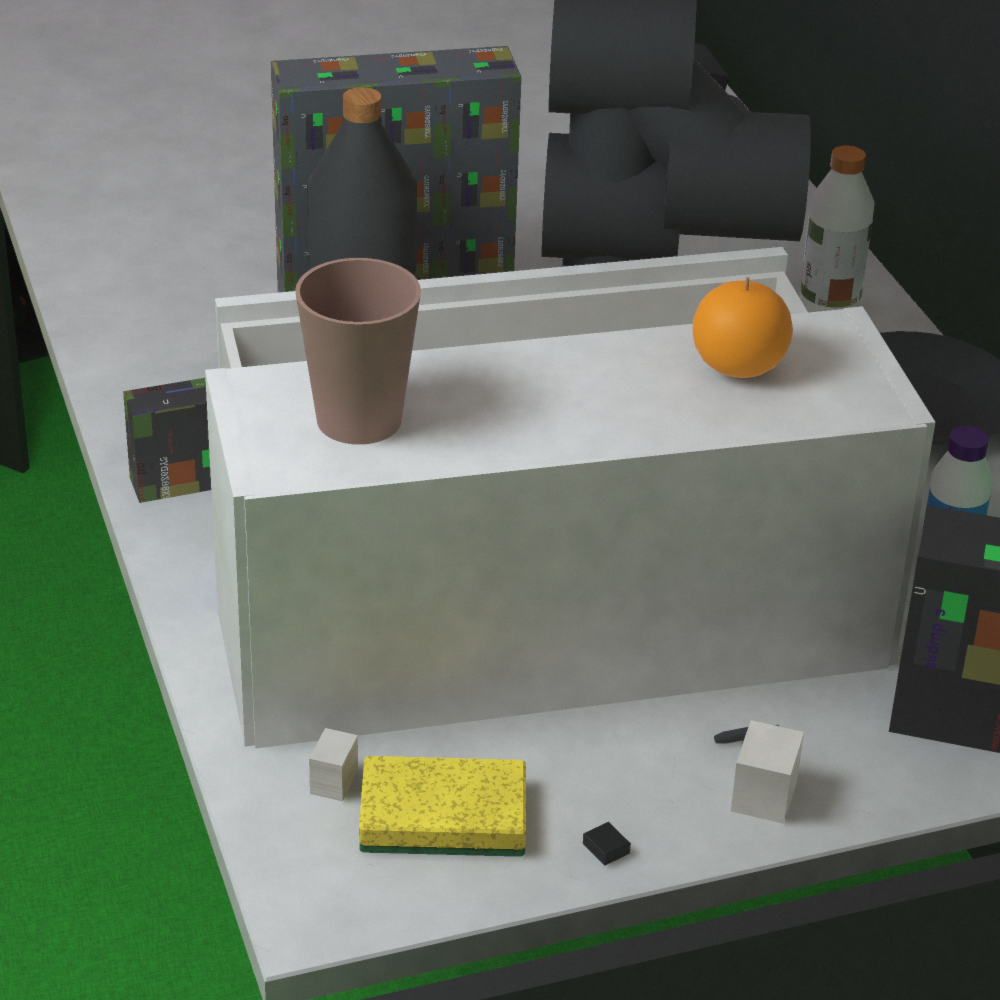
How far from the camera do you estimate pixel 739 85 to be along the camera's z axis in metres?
3.04

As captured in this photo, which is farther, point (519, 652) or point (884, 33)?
point (884, 33)

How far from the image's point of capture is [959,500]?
1901 mm

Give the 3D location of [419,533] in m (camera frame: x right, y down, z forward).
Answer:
(-0.056, 0.023, 1.686)

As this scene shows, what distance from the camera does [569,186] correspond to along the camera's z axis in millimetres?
1985

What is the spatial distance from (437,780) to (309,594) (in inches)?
6.26

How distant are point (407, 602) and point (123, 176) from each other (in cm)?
87.3

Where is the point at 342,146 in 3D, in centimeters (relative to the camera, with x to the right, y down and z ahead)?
(-12.4, -27.9, 193.0)

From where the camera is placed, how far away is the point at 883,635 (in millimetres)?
1841

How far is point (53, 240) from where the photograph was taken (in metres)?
2.33

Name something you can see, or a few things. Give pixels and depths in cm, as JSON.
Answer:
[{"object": "sponge", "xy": [443, 806], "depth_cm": 169.3}, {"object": "block", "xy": [606, 843], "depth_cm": 168.8}]

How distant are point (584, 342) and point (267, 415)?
248mm

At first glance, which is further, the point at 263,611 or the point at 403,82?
the point at 403,82

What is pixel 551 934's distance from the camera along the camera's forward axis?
1658 mm

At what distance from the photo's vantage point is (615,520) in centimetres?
171.7

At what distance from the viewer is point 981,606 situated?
171.7 cm

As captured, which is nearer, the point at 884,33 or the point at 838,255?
the point at 838,255

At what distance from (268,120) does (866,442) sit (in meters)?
1.02
